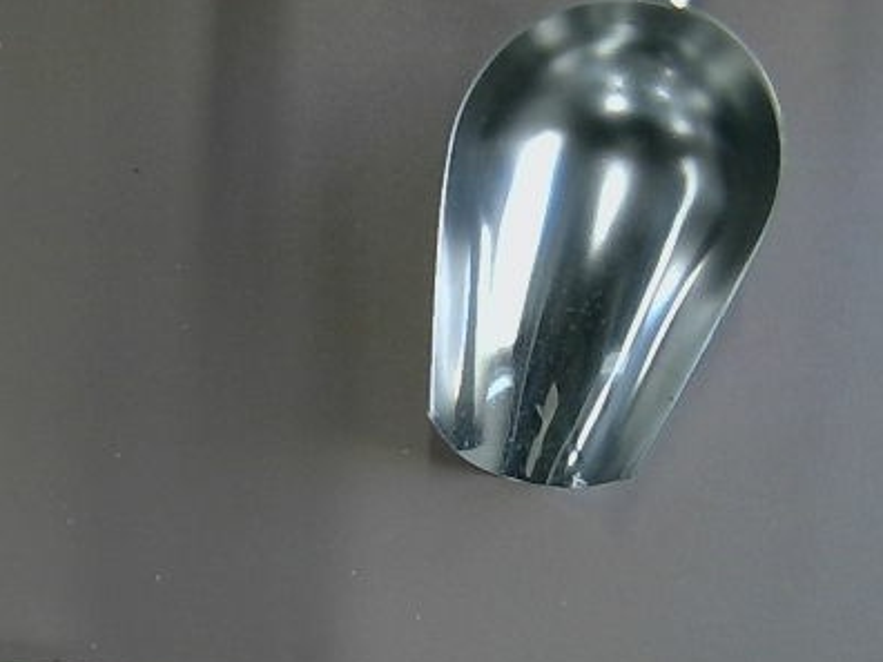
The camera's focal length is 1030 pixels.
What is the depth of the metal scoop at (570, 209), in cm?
30.6
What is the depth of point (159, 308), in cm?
34.9
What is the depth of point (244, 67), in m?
0.345
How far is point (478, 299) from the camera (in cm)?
31.8
